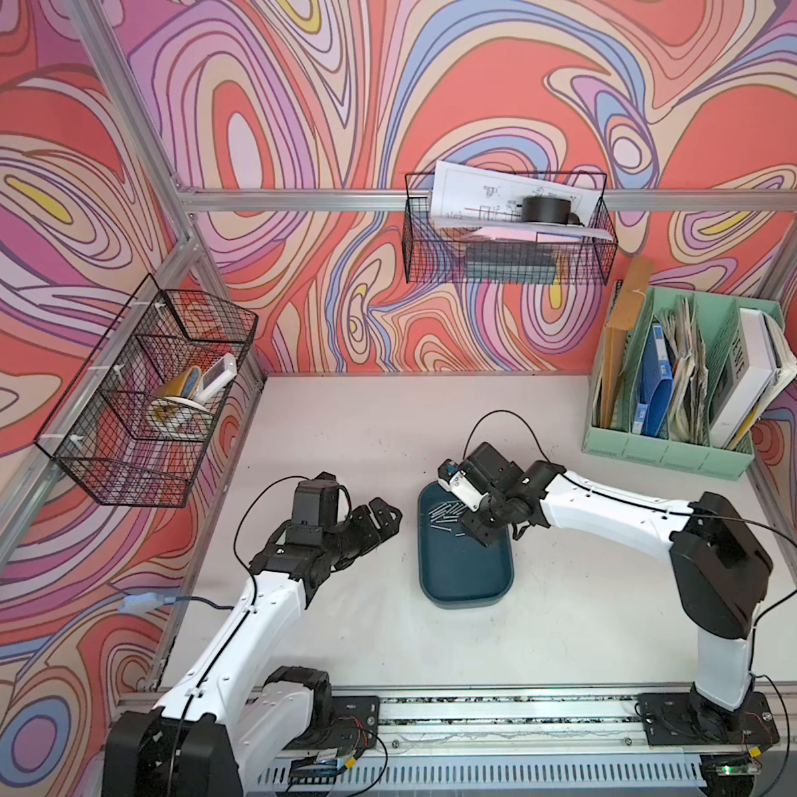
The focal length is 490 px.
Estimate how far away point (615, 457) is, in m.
1.06
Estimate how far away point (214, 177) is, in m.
0.89
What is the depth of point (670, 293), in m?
1.02
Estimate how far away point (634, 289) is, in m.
0.90
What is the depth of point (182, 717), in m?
0.41
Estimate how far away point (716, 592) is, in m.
0.48
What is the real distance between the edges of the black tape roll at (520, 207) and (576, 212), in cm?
9.6
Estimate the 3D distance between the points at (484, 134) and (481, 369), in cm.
55.3
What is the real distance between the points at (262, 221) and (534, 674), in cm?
97.7
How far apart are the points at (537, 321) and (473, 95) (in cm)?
48.8
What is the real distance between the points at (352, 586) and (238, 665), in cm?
43.6
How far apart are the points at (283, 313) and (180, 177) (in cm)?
32.2
